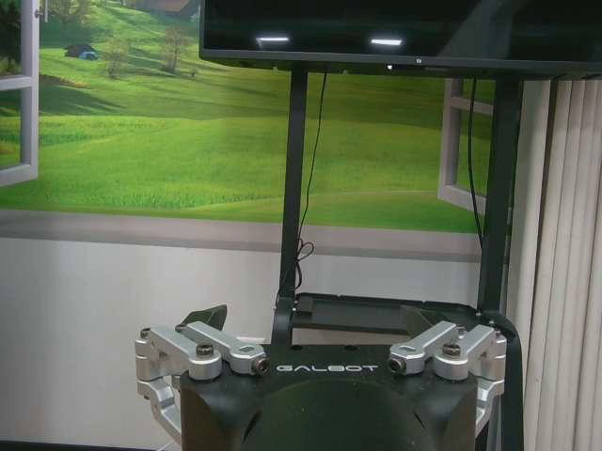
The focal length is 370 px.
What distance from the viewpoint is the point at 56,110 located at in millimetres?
1048

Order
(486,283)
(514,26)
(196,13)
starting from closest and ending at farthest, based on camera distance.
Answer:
(514,26)
(486,283)
(196,13)

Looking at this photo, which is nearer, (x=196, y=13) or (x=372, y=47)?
(x=372, y=47)

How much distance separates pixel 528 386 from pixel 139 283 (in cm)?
109.4

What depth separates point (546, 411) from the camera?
93.2cm

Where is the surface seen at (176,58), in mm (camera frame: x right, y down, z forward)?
(-340, -484, 1033)

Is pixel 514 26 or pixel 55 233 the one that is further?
pixel 55 233

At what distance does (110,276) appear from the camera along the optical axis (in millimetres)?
1080

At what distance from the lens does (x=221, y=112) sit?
104.1cm

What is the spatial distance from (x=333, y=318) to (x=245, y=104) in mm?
636

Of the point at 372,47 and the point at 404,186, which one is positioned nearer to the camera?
the point at 372,47

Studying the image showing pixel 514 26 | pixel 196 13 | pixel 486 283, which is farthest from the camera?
pixel 196 13

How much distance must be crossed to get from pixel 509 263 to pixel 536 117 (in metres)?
0.391

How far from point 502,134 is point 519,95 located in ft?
0.575

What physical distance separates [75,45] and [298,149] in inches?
28.36

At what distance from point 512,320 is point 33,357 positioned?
4.521 ft

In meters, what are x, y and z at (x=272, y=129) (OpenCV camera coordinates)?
(-0.069, -0.285, 1.042)

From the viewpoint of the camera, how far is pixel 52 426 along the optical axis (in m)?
1.117

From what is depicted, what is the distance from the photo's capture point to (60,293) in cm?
108.6

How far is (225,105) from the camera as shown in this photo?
3.411 feet

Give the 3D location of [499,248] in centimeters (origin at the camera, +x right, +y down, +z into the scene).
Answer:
(50.8, 4.8, 91.4)

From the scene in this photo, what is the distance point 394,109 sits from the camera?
40.65 inches

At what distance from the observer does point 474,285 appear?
3.490 feet
